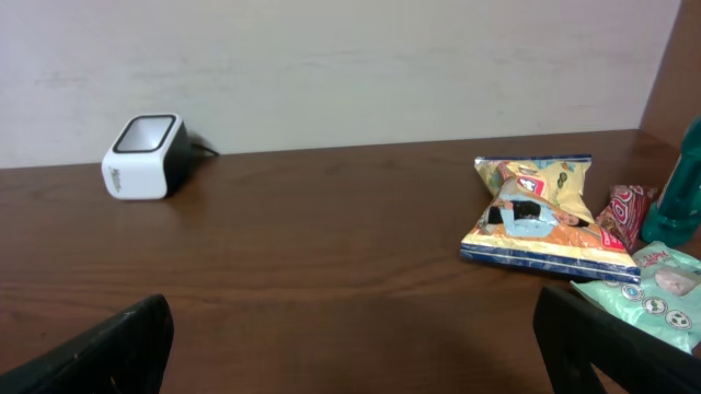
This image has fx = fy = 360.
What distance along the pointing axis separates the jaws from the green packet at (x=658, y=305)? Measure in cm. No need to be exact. 13 centimeters
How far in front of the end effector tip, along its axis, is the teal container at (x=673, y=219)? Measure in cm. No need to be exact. 23 centimeters
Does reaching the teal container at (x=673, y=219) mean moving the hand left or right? right
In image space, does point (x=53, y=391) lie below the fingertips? yep
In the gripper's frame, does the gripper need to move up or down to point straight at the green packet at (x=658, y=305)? down
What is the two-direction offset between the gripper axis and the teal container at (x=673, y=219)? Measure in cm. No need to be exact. 32 centimeters right, then 9 centimeters down
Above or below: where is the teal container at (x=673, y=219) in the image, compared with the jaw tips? above
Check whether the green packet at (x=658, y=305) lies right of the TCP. yep
